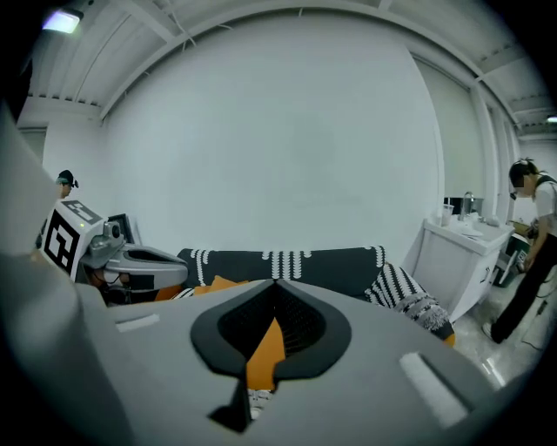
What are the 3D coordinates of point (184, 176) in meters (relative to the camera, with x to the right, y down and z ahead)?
(-0.703, -0.335, 0.842)

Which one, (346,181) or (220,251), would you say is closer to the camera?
(346,181)

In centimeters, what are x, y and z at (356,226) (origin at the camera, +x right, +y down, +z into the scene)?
(47.2, 3.1, 73.5)

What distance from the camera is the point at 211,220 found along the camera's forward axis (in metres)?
0.882

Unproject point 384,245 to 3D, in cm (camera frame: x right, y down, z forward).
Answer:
(69.4, 15.9, 72.7)

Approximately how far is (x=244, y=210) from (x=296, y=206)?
324 millimetres

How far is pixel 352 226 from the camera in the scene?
29.07 inches

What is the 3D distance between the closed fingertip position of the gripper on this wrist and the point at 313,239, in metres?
0.725

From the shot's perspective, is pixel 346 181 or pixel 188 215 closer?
pixel 346 181

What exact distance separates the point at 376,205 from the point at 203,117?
51.30 inches

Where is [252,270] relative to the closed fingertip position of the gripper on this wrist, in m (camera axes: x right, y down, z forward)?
(-0.161, 0.267, 0.710)

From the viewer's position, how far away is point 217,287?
48.7cm

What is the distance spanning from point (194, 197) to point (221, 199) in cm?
23.8

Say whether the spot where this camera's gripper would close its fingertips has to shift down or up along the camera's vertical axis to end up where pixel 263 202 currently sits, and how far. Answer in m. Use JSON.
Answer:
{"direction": "up", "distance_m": 0.166}

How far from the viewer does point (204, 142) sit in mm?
764

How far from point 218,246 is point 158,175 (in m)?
0.839

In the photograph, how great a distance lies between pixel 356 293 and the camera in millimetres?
701

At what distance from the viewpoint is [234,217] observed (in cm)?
84.7

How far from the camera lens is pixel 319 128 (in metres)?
0.649

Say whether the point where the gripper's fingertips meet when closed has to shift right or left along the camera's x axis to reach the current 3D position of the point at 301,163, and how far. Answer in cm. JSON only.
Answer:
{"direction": "right", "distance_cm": 13.7}

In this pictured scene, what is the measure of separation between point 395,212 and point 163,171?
1763 millimetres

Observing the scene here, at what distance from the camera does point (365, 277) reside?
68.8 centimetres

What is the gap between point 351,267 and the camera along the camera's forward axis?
0.709 m

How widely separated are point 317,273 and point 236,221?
609mm
